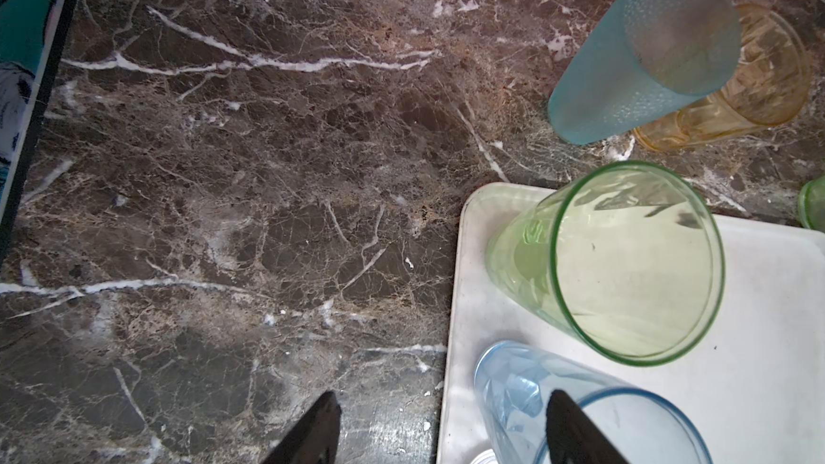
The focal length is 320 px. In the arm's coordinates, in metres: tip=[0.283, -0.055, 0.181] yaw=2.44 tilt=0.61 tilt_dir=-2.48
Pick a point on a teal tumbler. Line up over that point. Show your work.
Teal tumbler: pixel (650, 21)
Where the gripper would land: (407, 321)
Offset right in the picture ≈ 0.134 m
Offset up in the picture ≈ 0.172 m
Picture right, in the arm's axes = (cos(yaw), sin(yaw)) = (cos(2.44), sin(2.44)) = (-0.764, 0.645)
Picture up, in the arm's axes = (-sin(yaw), cos(yaw)) = (-0.645, -0.764)
Move = offset right × picture right + offset up × picture up = 0.134 × (-0.764, 0.645) + 0.172 × (-0.645, -0.764) = (-0.213, -0.045) m
Target = tip + move = (0.283, -0.055) + (-0.213, -0.045) = (0.070, -0.100) m
Length of the move = √((-0.213)² + (-0.045)²) = 0.218 m
Lined up already (within 0.02 m)? 0.218 ≥ 0.02, so no
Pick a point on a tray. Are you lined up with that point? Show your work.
Tray: pixel (760, 386)
Where the gripper would land: (407, 321)
Offset right in the picture ≈ 0.327 m
Offset up in the picture ≈ -0.064 m
Picture right, in the arm's axes = (cos(yaw), sin(yaw)) = (cos(2.44), sin(2.44)) = (-0.764, 0.645)
Picture up, in the arm's axes = (-sin(yaw), cos(yaw)) = (-0.645, -0.764)
Move = offset right × picture right + offset up × picture up = 0.327 × (-0.764, 0.645) + (-0.064) × (-0.645, -0.764) = (-0.209, 0.260) m
Target = tip + move = (0.283, -0.055) + (-0.209, 0.260) = (0.074, 0.205) m
Length of the move = √((-0.209)² + 0.260²) = 0.334 m
Lined up (within 0.02 m)? 0.334 ≥ 0.02, so no
